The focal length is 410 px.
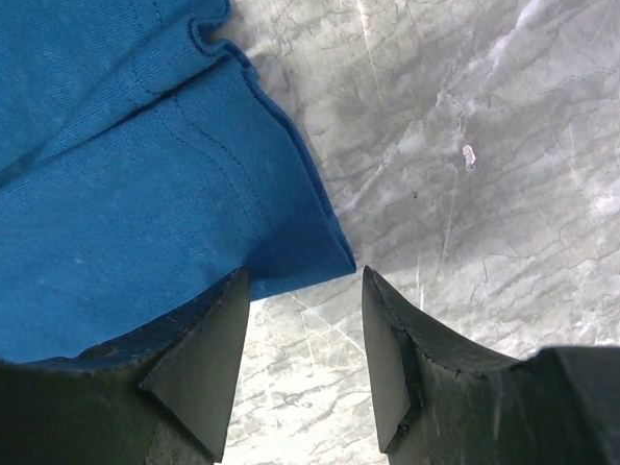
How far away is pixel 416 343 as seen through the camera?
0.266 ft

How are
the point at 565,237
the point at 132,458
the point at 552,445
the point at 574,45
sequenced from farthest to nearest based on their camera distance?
the point at 565,237 → the point at 574,45 → the point at 132,458 → the point at 552,445

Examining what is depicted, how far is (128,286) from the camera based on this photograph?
0.526 feet

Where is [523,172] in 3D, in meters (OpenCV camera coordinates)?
(0.071, -0.020, 0.133)

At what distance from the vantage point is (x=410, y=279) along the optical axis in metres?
0.156

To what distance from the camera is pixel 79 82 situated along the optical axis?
0.123 meters

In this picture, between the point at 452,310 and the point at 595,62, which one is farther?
the point at 452,310

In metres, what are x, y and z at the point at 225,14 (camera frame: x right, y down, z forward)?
(-0.023, -0.060, 0.112)

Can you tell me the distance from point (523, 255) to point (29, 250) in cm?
18.3

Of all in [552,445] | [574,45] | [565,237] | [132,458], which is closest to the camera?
[552,445]

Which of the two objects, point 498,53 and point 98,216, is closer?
point 498,53

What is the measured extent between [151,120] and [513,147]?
0.371ft

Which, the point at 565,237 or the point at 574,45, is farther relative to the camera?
the point at 565,237

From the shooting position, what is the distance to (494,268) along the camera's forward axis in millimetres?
152

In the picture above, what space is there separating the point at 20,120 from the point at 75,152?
0.067 feet

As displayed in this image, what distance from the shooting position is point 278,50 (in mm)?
119

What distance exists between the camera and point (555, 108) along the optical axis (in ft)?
0.403

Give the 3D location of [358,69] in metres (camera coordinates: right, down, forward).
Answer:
(0.014, -0.048, 0.120)

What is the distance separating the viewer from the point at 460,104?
124 millimetres

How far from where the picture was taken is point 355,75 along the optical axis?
0.397ft

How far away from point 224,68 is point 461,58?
6.8cm

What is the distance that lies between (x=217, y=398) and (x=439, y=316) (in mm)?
96
